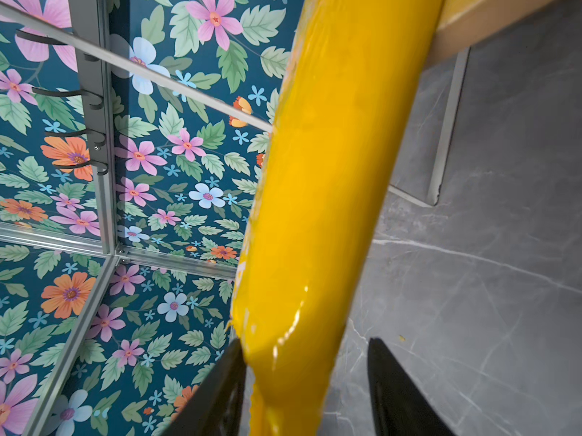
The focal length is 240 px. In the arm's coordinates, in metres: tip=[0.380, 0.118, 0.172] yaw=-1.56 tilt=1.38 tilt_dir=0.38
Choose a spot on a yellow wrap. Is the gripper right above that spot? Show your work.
Yellow wrap: at (363, 43)
Going straight down, the gripper lands at: (527, 375)
Gap right in the image ≈ 0.080 m (measured in the arm's xy plane; from this camera angle, the point appears left of the landing spot)
Gap up in the image ≈ 0.050 m
Image right, in the arm's axes = (cos(yaw), sin(yaw)) = (cos(-1.56), sin(-1.56)) = (0.011, -1.000)
Image up, in the arm's axes = (-sin(yaw), cos(yaw)) = (1.000, 0.011)
Move = gap right * image right + gap up * image up = 0.080 * (0.011, -1.000) + 0.050 * (1.000, 0.011) = (0.051, -0.079) m
New position = tip + move = (0.380, 0.118) + (0.051, -0.079) = (0.431, 0.039) m
Length of the move = sqrt(0.051^2 + (-0.079)^2) = 0.094 m
Lined up (within 0.02 m)? 0.094 >= 0.02, so no
